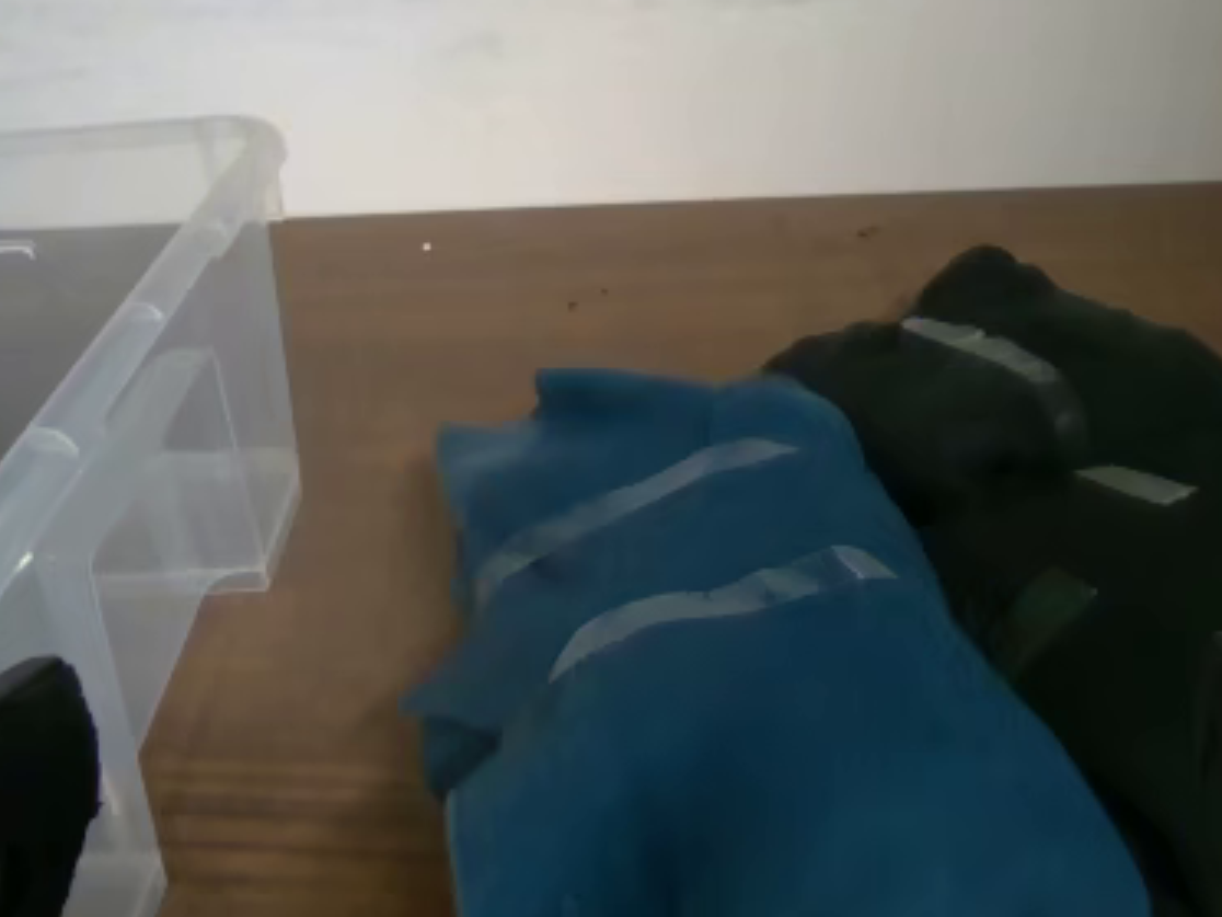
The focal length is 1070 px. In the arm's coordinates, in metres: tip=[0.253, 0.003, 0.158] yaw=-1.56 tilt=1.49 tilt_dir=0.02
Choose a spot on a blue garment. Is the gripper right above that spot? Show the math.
Blue garment: pixel (734, 741)
Going straight down, the gripper lands: below the picture
Offset right in the picture ~ 0.020 m
Offset up in the picture ~ 0.071 m
Picture right, in the arm's axes = (cos(yaw), sin(yaw)) = (cos(-1.56), sin(-1.56)) = (0.011, -1.000)
Picture up, in the arm's axes = (-sin(yaw), cos(yaw)) = (1.000, 0.011)
Move = offset right * picture right + offset up * picture up = 0.020 * (0.011, -1.000) + 0.071 * (1.000, 0.011) = (0.071, -0.019) m
Goal = tip + move = (0.253, 0.003) + (0.071, -0.019) = (0.324, -0.016) m
Length of the move = sqrt(0.071**2 + (-0.019)**2) = 0.073 m
Lined up (within 0.02 m)? 0.073 >= 0.02, so no
